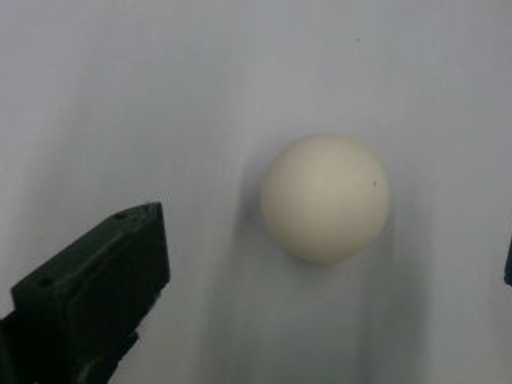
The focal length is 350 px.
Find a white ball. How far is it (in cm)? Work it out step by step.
Position in the image: (325, 194)
Edges: (261, 198), (389, 198)
Size in pixels = 389 - 261 = 128 px
Physical size ≈ 3.8 cm
Depth = focal length * physical size / size in pixels = 350 * 3.8 / 128 = 10.4 cm
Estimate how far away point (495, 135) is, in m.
0.14
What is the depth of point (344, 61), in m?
0.15
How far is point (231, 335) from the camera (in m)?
0.12
